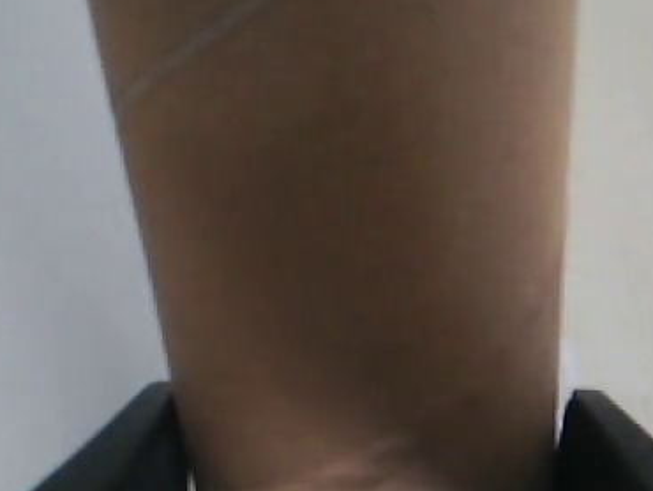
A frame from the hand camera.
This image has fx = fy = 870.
Q1. Give me the range from the camera to the surface at (x=643, y=219). Report lengths in centimeters. Roughly is fine. Number only.
A1. 33

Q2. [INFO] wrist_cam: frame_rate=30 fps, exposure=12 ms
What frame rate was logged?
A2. The logged frame rate was 30 fps.

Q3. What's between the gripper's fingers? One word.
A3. Tube

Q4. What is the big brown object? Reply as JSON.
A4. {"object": "cardboard tube"}

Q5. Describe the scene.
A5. A large brown, cylinder-like object fills the middle of the view, with a thin pale diagonal line near its top left. Dark gripper fingers show at the two lower corners. The background is plain and pale, greyish on the left and more cream on the right, and the image is blurry.

